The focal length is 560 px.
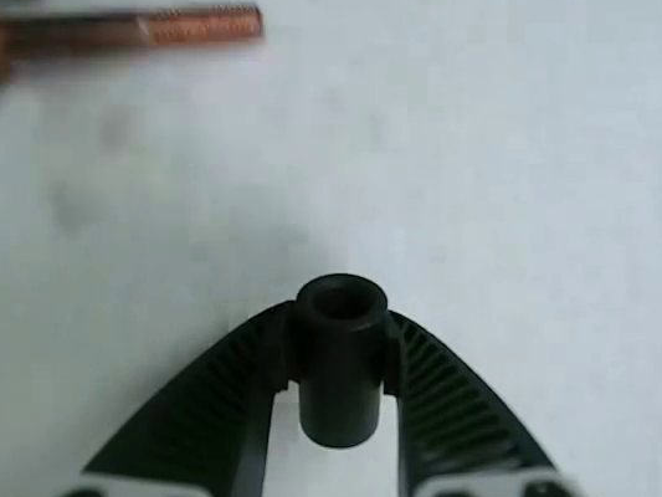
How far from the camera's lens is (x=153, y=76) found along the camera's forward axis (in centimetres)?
14.9

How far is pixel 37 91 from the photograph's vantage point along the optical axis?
0.483 feet

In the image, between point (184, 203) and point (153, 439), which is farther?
point (184, 203)

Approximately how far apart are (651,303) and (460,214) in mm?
59

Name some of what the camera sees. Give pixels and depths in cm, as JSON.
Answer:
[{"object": "held sleeve", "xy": [342, 375], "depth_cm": 11.9}, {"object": "flat bolt", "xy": [106, 31], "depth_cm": 13.7}]

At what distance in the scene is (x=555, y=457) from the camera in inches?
5.86

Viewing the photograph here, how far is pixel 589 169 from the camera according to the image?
6.07 inches

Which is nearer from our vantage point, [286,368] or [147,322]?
[286,368]

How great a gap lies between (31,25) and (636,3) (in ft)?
0.532

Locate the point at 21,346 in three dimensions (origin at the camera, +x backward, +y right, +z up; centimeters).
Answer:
(-14.3, -7.6, -2.4)

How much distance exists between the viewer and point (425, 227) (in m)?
0.151

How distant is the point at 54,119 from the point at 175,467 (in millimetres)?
103

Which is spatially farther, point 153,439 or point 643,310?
point 643,310

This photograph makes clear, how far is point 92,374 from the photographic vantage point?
0.143m

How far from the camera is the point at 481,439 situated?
3.48 inches

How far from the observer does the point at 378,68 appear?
6.00 inches

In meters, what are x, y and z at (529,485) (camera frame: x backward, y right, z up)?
(-0.078, 0.028, -0.033)
